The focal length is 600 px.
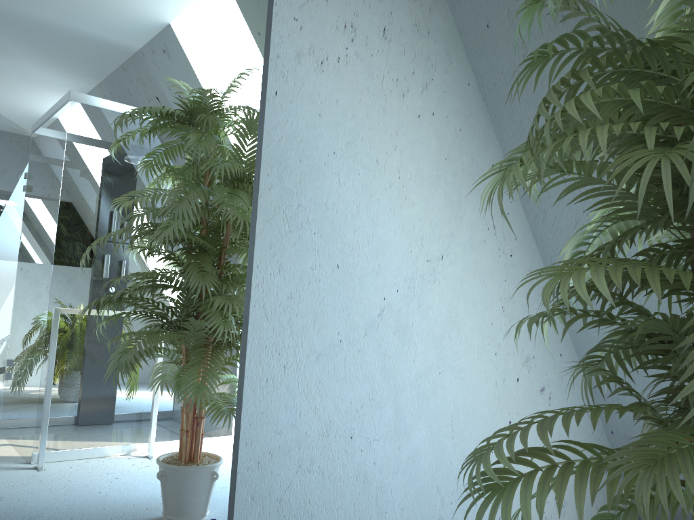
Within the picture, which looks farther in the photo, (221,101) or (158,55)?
(221,101)

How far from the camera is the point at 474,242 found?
2204mm

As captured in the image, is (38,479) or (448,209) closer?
(38,479)

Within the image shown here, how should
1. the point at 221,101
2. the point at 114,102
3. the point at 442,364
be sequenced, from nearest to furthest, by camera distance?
the point at 114,102 < the point at 221,101 < the point at 442,364

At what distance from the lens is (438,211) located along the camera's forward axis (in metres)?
2.09

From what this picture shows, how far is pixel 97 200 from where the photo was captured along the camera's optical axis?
139cm

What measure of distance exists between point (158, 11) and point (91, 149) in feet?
1.31

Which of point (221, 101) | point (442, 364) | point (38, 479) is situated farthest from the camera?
point (442, 364)

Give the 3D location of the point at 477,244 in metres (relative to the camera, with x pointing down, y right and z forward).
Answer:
(-0.06, 0.48, 2.21)

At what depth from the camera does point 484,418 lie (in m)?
2.21

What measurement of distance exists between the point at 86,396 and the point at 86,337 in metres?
0.13

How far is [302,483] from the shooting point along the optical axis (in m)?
1.70

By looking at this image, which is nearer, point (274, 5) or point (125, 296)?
point (125, 296)

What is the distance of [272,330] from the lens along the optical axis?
5.43 feet

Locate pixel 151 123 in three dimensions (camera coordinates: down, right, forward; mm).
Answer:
(-335, -480, 1475)

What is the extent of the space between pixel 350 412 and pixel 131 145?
3.21 ft

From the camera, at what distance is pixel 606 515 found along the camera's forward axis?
1.04 metres

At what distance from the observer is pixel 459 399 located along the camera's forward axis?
213 cm

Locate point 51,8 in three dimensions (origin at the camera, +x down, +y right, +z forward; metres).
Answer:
(-0.56, -0.66, 1.34)

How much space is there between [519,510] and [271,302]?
0.83 m

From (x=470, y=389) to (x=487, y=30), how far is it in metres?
1.27

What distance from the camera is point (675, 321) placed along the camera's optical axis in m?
0.94

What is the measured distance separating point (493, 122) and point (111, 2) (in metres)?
1.41
